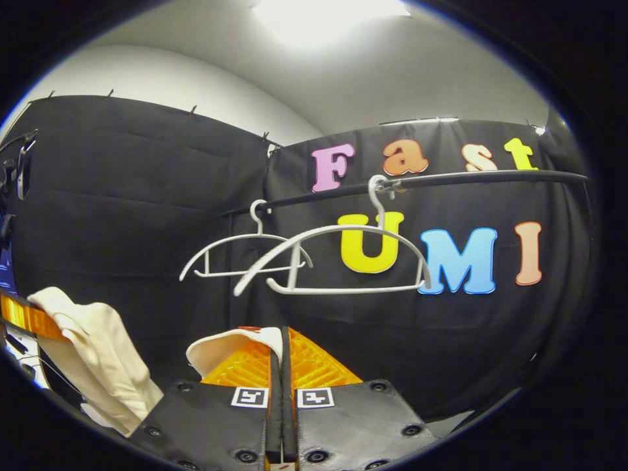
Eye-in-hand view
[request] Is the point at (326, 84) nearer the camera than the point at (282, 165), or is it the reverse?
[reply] The point at (282, 165).
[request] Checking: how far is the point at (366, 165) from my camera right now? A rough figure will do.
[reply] 103 centimetres.
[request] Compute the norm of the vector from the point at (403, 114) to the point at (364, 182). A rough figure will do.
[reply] 196 centimetres.
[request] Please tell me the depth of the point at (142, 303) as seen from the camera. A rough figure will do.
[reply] 71 centimetres.
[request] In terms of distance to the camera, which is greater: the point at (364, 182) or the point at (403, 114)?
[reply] The point at (403, 114).
